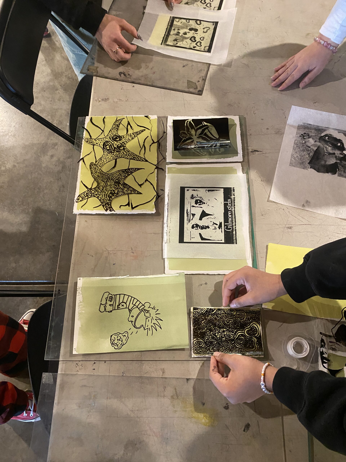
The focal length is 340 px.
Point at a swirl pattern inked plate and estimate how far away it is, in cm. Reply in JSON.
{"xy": [226, 331], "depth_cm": 69.6}
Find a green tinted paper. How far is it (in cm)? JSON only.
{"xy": [130, 314], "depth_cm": 71.1}
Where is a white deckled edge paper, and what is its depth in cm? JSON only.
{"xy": [165, 222], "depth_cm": 78.7}
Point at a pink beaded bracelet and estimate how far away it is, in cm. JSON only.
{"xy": [263, 379], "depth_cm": 62.1}
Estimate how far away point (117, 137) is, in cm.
86.4
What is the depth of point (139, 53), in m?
0.955
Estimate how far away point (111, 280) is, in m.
0.738
